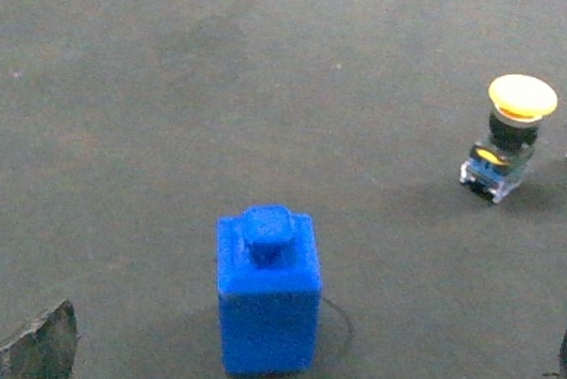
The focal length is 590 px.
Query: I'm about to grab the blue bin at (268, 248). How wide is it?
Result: 4.4 centimetres, roughly.
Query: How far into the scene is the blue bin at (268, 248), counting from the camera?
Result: I'd estimate 25.1 centimetres.
